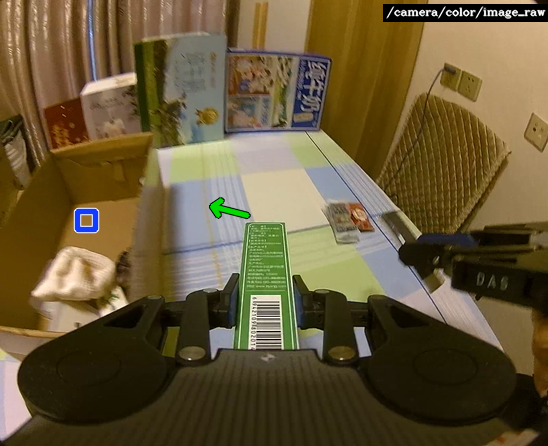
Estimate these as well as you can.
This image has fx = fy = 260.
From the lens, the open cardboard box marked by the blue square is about 386 millimeters away.
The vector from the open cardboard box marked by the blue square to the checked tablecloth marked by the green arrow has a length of 247 millimeters.
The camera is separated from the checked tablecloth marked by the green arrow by 450 millimeters.
